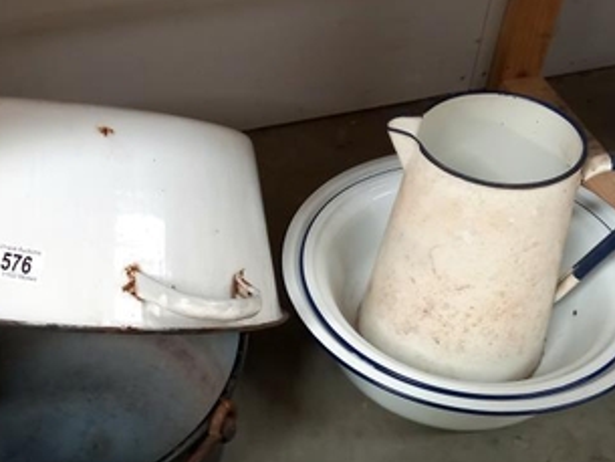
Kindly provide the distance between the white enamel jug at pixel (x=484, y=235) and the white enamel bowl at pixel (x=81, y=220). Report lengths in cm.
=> 33.4
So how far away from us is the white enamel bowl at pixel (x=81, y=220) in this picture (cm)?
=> 93.5
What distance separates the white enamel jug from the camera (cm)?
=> 100.9
